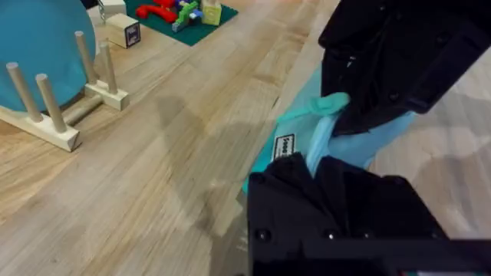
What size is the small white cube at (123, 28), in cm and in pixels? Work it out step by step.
True span ≈ 4.2 cm
Edges: (123, 47), (124, 14)
Span in the image = √((124 − 123)² + (47 − 14)²) = 33 px
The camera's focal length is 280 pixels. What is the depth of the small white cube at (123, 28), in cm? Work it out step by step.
Depth = focal length × true span / span in the image = 280 × 4.2 / 33 = 35.6 cm
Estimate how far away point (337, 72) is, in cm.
20.5
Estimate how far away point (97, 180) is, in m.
0.240
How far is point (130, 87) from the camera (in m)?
0.325
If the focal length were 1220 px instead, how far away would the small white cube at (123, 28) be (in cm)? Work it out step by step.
Depth = focal length × true span / span in the image = 1220 × 4.2 / 33 = 155.3 cm
